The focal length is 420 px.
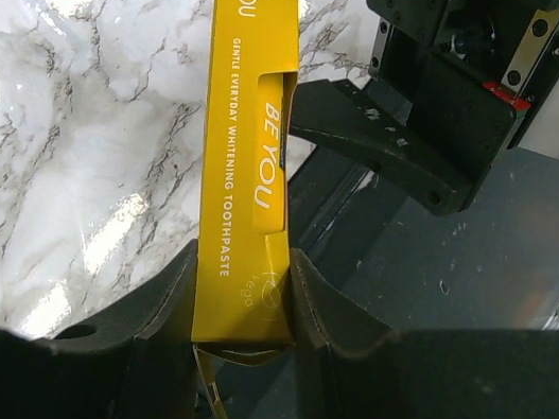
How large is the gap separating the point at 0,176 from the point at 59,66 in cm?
8.6

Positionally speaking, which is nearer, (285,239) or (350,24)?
(285,239)

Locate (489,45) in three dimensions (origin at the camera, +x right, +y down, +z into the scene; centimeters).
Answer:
(8.8, -6.9, 17.3)

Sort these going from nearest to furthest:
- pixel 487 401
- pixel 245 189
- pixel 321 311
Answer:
1. pixel 487 401
2. pixel 321 311
3. pixel 245 189

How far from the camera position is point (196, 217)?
351 mm

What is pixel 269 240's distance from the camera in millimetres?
132

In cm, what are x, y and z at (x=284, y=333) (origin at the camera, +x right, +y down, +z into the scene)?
(0.1, 3.6, 12.1)

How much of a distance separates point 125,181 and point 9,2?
0.456 feet

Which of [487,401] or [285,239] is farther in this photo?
[285,239]

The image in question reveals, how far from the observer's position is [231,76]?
0.473 feet

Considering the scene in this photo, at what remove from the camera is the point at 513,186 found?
529mm

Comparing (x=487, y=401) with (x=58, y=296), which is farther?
(x=58, y=296)

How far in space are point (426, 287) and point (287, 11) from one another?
0.424 meters

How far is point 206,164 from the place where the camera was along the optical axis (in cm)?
13.2

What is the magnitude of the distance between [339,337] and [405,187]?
0.481ft

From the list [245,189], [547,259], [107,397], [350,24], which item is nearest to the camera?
[107,397]

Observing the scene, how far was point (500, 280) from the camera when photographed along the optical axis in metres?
0.564

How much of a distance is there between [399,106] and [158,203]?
0.843 ft

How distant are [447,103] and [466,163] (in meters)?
0.029

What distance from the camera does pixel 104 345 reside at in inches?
2.53

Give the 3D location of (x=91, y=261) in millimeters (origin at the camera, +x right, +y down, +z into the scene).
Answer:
(-145, 40, 317)

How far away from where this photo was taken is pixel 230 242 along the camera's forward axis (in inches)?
5.03

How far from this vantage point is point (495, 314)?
57.8cm
